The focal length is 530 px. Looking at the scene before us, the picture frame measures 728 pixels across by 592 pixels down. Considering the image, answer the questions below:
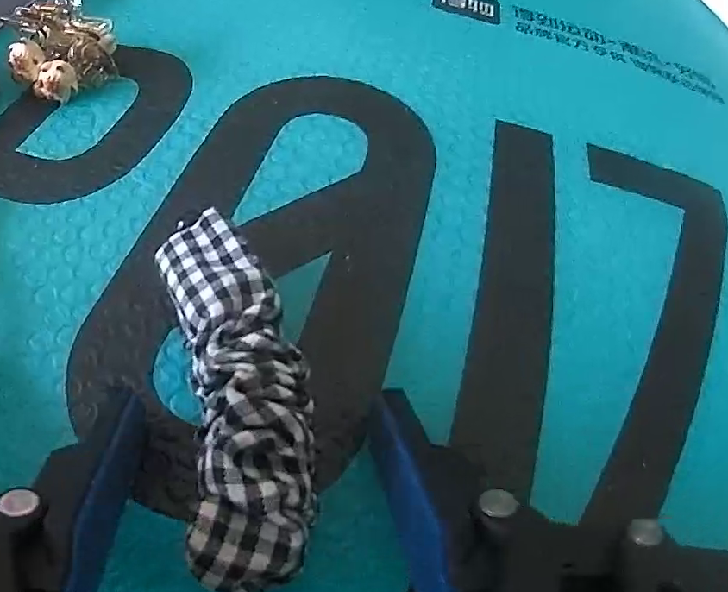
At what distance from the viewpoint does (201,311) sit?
0.117m

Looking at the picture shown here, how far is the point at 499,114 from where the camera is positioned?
20.8 cm

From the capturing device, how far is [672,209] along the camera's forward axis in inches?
7.49

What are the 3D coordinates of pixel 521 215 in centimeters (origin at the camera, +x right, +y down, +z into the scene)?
(5.5, -2.7, 17.7)

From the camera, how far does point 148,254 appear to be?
151 mm

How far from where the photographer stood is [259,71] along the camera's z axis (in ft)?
0.682

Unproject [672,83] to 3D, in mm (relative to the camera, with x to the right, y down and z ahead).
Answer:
(185, -115, 252)

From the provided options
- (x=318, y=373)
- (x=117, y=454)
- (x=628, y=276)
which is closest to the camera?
(x=117, y=454)

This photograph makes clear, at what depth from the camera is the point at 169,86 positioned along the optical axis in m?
0.197

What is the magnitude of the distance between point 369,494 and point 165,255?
0.080 metres

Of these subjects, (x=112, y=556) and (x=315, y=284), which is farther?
(x=315, y=284)

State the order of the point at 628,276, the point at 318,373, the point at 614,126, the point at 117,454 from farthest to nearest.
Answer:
the point at 614,126 > the point at 628,276 > the point at 318,373 > the point at 117,454

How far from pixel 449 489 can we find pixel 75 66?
0.682 feet

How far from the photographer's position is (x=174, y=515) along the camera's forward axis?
0.111 metres

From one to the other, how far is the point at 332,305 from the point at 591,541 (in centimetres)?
9.5

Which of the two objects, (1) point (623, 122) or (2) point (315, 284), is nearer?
(2) point (315, 284)

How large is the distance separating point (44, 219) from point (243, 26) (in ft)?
0.459

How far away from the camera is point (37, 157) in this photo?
0.167 meters

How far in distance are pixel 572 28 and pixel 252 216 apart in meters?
0.233

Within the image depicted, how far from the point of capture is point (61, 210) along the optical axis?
154 millimetres

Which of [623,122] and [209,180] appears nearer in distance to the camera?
[209,180]

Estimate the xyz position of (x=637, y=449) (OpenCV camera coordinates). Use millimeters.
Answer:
(80, 44, 134)

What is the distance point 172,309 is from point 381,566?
0.088 m
